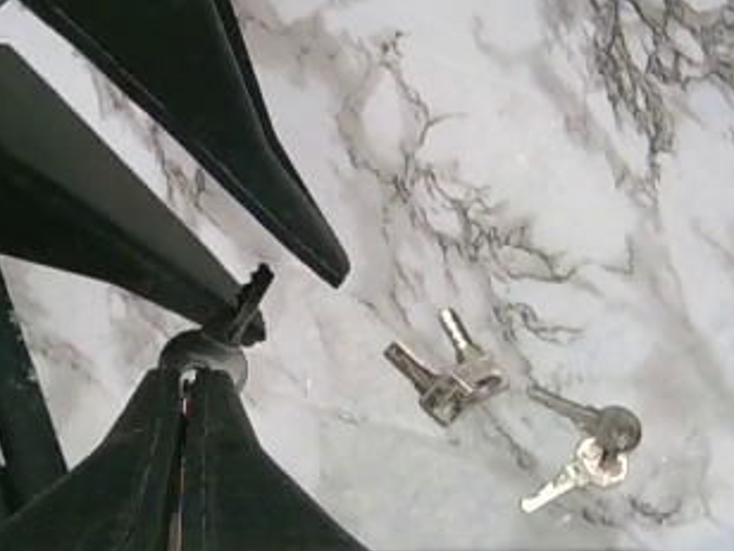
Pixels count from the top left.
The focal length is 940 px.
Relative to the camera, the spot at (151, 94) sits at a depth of five inches.
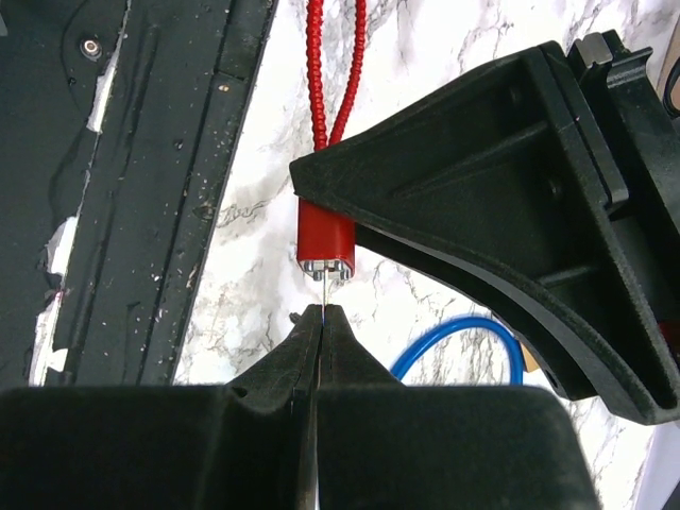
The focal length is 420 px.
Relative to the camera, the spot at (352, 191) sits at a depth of five inches.
